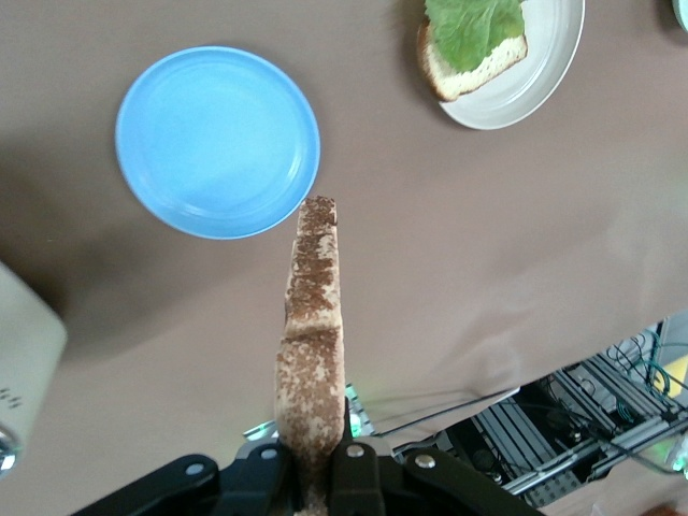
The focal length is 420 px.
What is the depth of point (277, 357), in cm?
11.2
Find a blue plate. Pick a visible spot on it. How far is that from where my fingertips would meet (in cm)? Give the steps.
Where the fingertips would meet: at (321, 420), depth ≈ 16.4 cm
Blue plate: at (218, 139), depth ≈ 43.4 cm
Ahead = object depth - fingertip depth = 43.4 - 16.4 = 27.0 cm
Right of the fingertips ≈ -12.4 cm
Down from the fingertips ≈ -19.1 cm
Distance = sqrt(ahead^2 + right^2 + down^2) = sqrt(27.0^2 + (-12.4)^2 + (-19.1)^2) = 35.3 cm
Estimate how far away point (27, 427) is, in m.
0.37
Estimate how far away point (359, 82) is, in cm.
45.4
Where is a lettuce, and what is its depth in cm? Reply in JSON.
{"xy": [469, 27], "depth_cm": 40.9}
